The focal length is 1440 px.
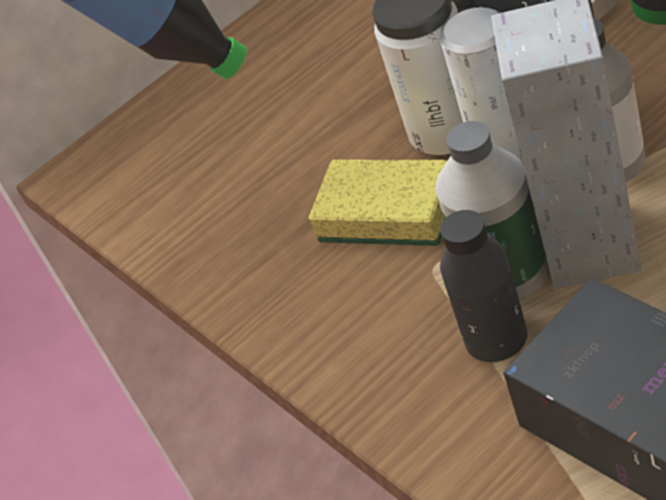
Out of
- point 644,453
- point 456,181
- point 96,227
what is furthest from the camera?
point 96,227

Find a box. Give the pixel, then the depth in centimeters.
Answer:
[568,139], 96.6 centimeters

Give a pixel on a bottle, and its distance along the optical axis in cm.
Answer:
(496, 199), 100.5 cm

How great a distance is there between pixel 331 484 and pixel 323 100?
706mm

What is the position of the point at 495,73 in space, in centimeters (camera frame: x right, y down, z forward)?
(12.4, -13.4, 109.9)

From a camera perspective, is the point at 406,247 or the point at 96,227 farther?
the point at 96,227

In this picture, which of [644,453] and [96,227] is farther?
[96,227]

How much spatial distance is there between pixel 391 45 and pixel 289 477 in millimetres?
805

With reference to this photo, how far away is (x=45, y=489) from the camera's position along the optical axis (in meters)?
2.32

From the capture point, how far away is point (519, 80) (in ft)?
3.05

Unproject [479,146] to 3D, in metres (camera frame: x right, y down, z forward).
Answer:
(0.100, -0.071, 0.988)

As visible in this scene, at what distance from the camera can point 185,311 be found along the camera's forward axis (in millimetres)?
1167

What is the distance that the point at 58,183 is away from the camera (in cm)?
132.5

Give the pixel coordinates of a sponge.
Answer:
(379, 202)

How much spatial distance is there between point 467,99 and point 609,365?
0.918 feet

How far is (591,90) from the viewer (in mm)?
936

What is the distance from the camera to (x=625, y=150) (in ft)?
3.62

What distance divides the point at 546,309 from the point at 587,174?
0.12 meters

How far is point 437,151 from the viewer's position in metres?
1.20

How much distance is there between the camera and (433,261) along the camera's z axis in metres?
1.13
